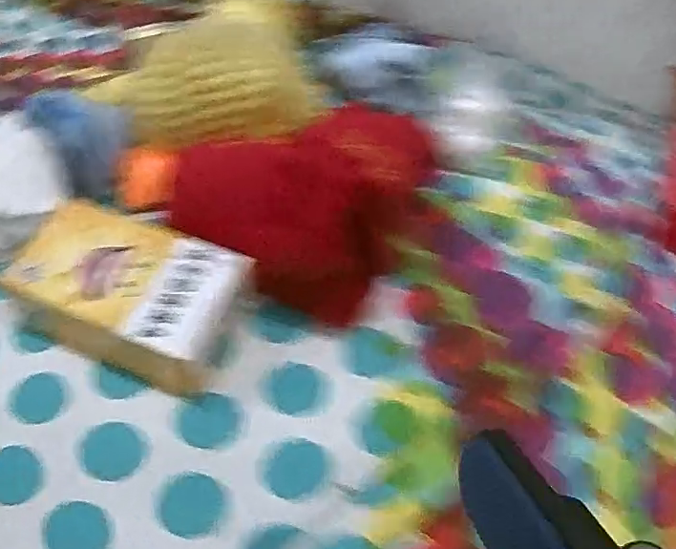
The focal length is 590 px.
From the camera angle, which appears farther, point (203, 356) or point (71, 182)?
point (71, 182)

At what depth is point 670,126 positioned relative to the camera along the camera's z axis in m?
0.412

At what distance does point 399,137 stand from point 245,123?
7.1 centimetres

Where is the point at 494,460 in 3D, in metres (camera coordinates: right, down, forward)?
(0.029, 0.033, 0.100)

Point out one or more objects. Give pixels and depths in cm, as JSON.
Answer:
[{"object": "red cloth", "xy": [303, 198], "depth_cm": 22.2}, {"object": "yellow knitted toy", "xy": [217, 73], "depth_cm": 25.2}, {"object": "yellow box", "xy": [136, 289], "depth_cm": 21.1}]

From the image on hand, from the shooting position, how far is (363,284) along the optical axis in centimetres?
24.1

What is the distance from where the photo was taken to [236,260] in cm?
22.3

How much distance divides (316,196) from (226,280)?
0.152 feet

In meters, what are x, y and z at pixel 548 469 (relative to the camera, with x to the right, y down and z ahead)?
(0.084, 0.074, 0.210)

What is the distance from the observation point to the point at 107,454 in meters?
0.197

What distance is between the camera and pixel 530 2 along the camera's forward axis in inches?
15.45

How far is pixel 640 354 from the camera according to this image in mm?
252

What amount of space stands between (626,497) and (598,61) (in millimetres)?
330

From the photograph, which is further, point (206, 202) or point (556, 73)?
point (556, 73)

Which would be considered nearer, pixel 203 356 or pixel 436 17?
pixel 203 356

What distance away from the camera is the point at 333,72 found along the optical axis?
35.1cm

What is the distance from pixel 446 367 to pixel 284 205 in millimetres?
92

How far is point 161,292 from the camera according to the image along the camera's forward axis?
212 millimetres
